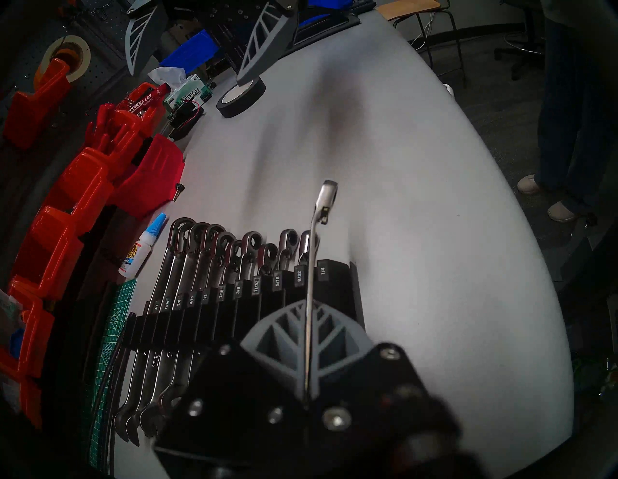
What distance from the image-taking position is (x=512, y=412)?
0.093m

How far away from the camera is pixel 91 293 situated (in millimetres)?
372

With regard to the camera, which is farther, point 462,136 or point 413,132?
point 413,132

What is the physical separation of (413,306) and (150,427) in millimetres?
225

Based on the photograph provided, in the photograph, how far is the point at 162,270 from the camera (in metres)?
0.246

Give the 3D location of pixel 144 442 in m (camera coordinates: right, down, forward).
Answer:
(-0.159, 0.197, 0.174)

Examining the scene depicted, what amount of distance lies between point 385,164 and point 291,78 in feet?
1.120

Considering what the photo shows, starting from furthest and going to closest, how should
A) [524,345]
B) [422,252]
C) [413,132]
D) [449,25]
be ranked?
[449,25]
[413,132]
[422,252]
[524,345]

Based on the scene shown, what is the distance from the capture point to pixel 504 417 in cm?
9.4

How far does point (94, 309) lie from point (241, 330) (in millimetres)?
323

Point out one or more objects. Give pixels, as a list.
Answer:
- small wrench (311, 281)

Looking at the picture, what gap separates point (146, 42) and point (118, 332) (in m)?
0.333

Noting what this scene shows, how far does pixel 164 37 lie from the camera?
2.098 ft

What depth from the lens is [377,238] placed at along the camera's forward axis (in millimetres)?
181

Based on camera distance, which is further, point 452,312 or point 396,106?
point 396,106

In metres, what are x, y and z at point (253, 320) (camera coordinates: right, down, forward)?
(-0.037, 0.055, 0.156)

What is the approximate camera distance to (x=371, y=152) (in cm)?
23.1

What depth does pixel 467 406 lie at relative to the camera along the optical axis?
10.6 cm
